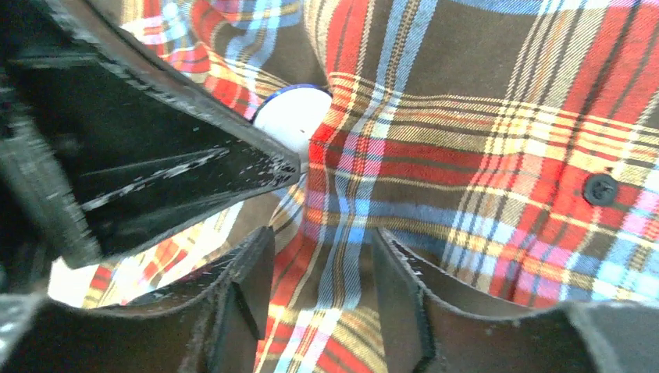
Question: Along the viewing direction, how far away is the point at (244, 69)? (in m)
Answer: 0.198 metres

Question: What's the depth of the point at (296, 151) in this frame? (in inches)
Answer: 5.6 inches

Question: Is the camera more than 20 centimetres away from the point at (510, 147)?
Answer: no

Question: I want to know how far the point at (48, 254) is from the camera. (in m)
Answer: 0.090 metres

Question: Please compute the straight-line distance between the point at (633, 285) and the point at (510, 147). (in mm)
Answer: 67 millimetres

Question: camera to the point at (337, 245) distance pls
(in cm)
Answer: 16.4 centimetres

